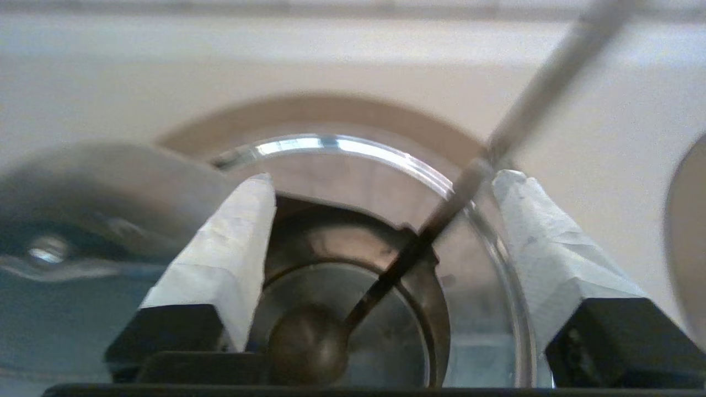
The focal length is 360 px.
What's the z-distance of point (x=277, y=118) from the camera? Looks like 9.9 in.
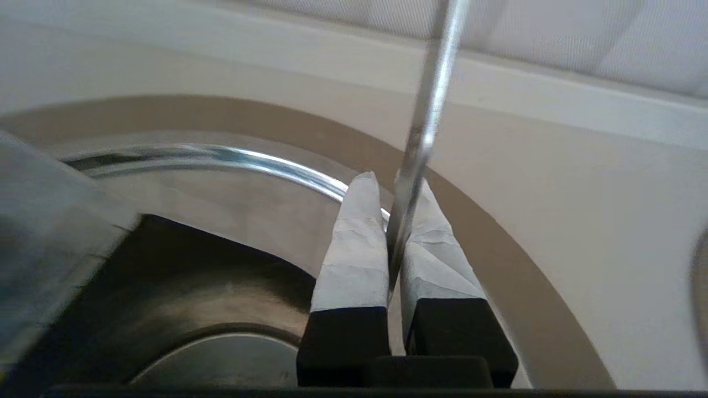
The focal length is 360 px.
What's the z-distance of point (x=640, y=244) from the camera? Looks like 7.5 in.
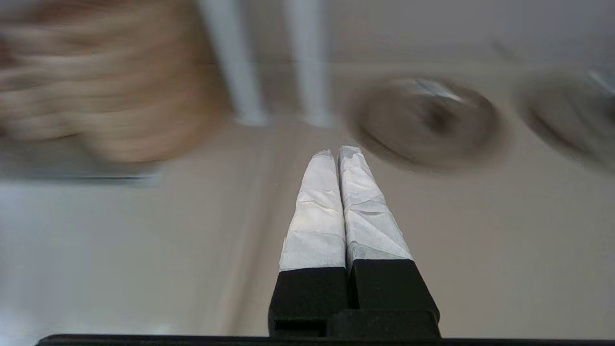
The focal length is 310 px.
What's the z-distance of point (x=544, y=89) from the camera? Looks like 26.0 in.
